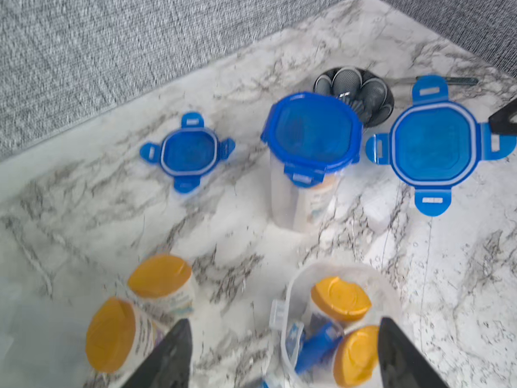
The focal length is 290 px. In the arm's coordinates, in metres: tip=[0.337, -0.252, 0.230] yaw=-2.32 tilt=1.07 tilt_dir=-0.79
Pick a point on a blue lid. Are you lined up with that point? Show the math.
Blue lid: pixel (190, 151)
Where the gripper would land if lowered vertically: (263, 362)
Offset right in the picture ≈ -0.103 m
Offset up in the picture ≈ 0.225 m
Picture right, in the arm's axes = (cos(yaw), sin(yaw)) = (cos(-2.32), sin(-2.32)) = (-0.681, -0.732)
Picture up, in the arm's axes = (-sin(yaw), cos(yaw)) = (0.732, -0.681)
Move = offset right × picture right + offset up × picture up = -0.103 × (-0.681, -0.732) + 0.225 × (0.732, -0.681) = (0.235, -0.078) m
Target = tip + move = (0.337, -0.252) + (0.235, -0.078) = (0.572, -0.330) m
Length of the move = √(0.235² + (-0.078)²) = 0.248 m
Lined up (within 0.02 m)? 0.248 ≥ 0.02, so no
